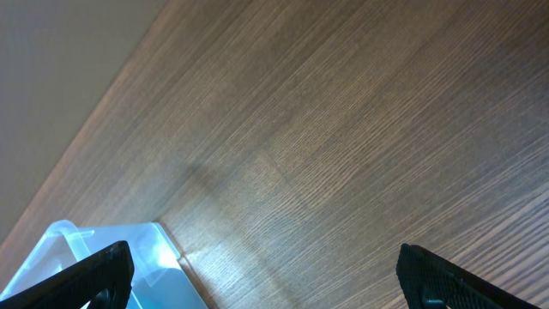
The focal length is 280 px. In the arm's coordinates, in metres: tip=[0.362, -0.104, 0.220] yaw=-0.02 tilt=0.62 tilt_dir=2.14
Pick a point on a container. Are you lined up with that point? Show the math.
Container: pixel (163, 288)
Going straight down, the gripper lands at: (350, 200)
Gap right in the picture ~ -0.218 m
Gap up in the picture ~ -0.112 m
Picture right, in the arm's axes = (cos(yaw), sin(yaw)) = (cos(-0.02), sin(-0.02)) = (1.000, -0.020)
Picture up, in the arm's axes = (-sin(yaw), cos(yaw)) = (0.020, 1.000)
Move = gap right * picture right + gap up * picture up = -0.218 * (1.000, -0.020) + (-0.112) * (0.020, 1.000) = (-0.220, -0.108) m
Goal = tip + move = (0.362, -0.104) + (-0.220, -0.108) = (0.142, -0.212) m
Distance to move = sqrt((-0.220)**2 + (-0.108)**2) = 0.245 m
Lined up (within 0.02 m)? 0.245 >= 0.02, so no
